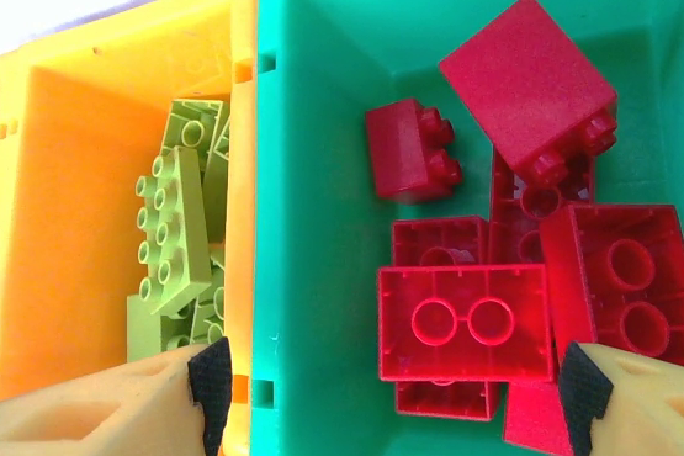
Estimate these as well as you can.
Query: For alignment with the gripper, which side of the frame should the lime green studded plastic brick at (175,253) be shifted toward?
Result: right
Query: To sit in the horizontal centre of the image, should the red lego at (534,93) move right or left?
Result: left
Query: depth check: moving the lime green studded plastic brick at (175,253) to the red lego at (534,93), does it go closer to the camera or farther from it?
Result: closer
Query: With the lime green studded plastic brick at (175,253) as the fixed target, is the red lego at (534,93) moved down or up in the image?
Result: down
